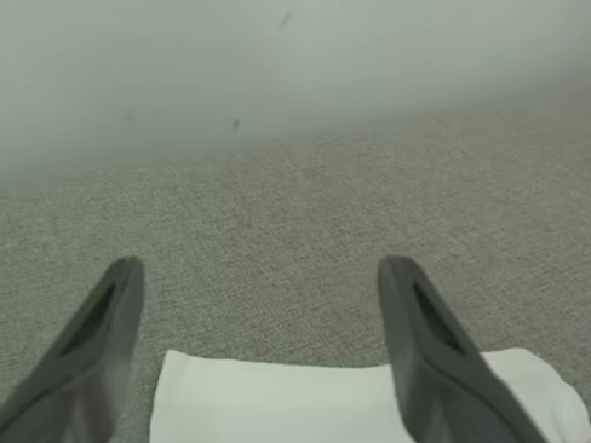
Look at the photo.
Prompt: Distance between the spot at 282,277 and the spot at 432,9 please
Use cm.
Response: Approximately 34.4 cm

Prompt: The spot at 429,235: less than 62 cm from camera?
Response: Yes

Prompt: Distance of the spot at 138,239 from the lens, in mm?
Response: Approximately 244 mm

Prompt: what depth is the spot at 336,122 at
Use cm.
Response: Approximately 53.0 cm

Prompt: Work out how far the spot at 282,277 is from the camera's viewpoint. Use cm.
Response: Approximately 24.4 cm

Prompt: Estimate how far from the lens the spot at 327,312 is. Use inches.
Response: Approximately 9.2 in

